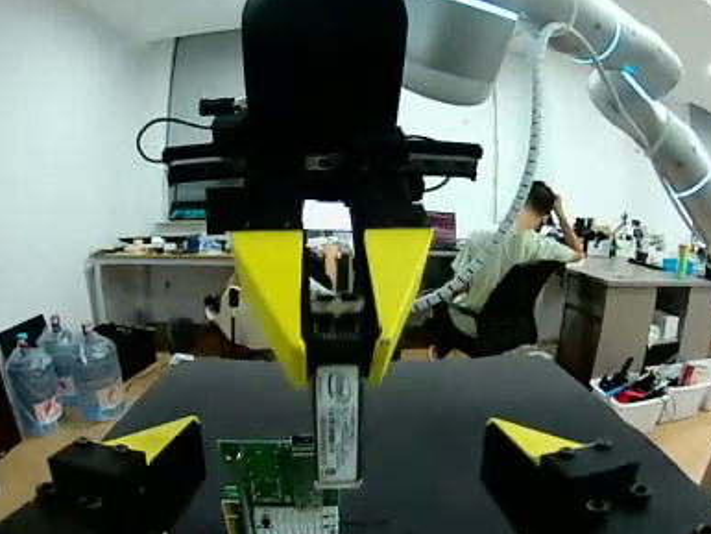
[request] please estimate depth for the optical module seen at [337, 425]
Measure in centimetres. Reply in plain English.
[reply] That's 11 cm.
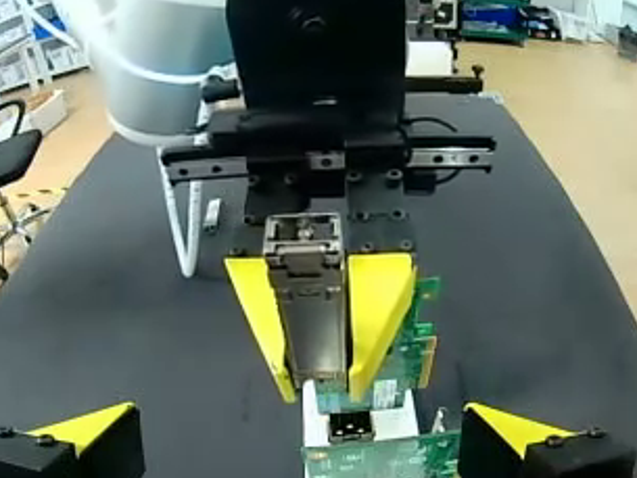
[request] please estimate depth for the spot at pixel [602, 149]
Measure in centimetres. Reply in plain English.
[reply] That's 191 cm.
